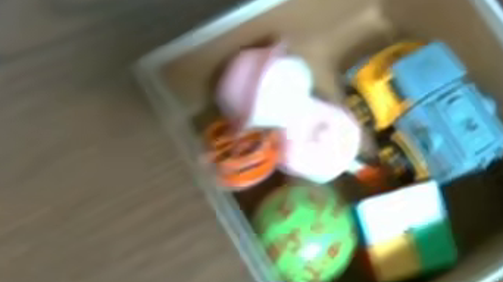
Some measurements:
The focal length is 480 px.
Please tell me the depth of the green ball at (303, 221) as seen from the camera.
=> approx. 0.271 m
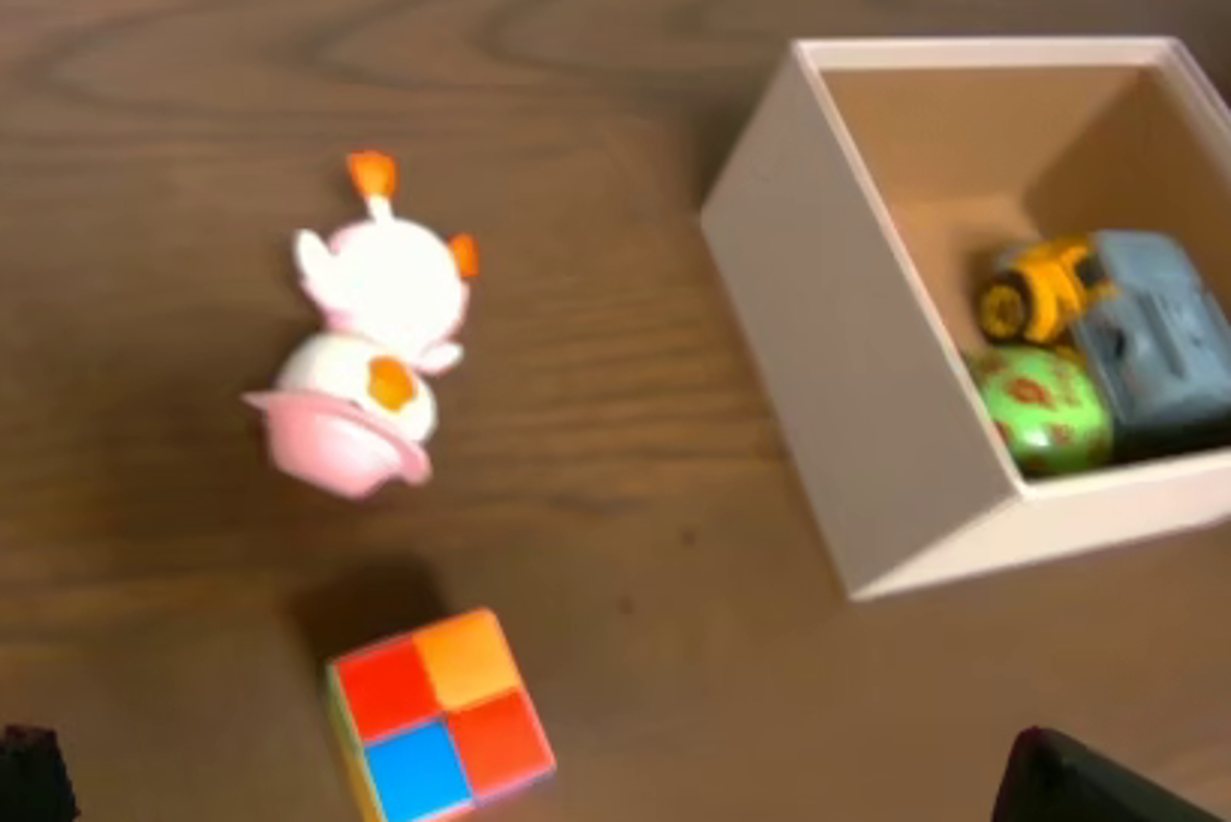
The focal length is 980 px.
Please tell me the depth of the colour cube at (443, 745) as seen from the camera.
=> approx. 0.270 m
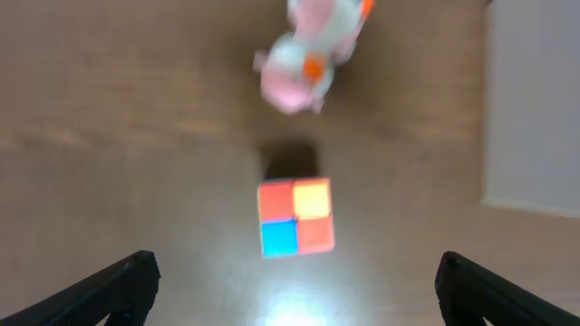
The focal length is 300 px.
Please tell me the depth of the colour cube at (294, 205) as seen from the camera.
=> approx. 0.203 m
